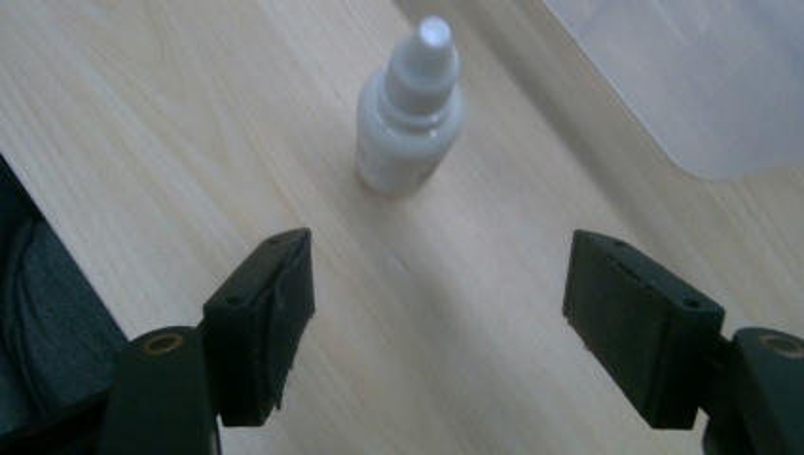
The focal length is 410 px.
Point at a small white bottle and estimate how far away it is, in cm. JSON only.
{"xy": [408, 105], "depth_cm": 10.6}
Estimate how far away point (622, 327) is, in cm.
8.1
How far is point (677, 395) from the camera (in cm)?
7.0
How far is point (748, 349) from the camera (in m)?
0.061
